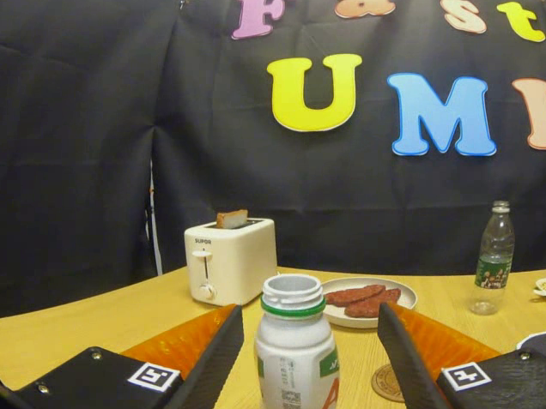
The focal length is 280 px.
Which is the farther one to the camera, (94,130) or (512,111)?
(94,130)

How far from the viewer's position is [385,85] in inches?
29.14

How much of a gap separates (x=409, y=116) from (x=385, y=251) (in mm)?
471

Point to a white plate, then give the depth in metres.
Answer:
(399, 296), 0.474 metres

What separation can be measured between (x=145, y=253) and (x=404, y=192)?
94.3 centimetres

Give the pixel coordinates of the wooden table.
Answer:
(60, 328)

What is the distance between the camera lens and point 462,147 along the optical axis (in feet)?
2.171

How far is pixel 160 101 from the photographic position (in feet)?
3.267

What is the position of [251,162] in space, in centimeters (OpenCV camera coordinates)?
(-7.0, -15.4, 89.4)

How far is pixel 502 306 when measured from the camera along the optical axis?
0.363m

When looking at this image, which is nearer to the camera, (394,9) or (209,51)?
(394,9)

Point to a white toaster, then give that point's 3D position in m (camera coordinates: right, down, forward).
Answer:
[230, 260], at (-0.075, 0.110, 0.475)

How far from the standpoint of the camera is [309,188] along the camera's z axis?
0.844 meters

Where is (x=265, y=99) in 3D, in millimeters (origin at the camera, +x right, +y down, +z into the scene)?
(-34, -399, 883)

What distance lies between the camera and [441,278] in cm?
56.9

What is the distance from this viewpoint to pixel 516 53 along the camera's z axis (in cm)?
53.2

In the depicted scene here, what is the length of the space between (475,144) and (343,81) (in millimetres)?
464

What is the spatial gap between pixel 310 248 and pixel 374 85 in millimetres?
619

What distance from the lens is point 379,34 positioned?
28.93 inches

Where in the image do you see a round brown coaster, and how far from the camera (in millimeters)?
(385,384), 233 millimeters

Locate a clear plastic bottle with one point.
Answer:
(494,258)
